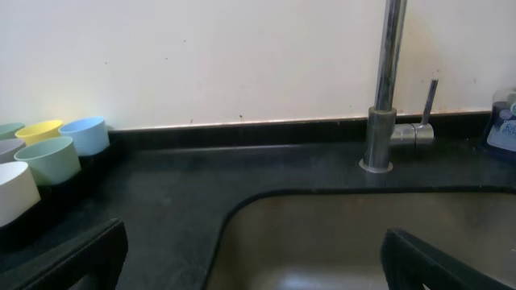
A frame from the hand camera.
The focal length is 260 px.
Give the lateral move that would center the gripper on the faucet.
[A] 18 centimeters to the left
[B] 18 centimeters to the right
B
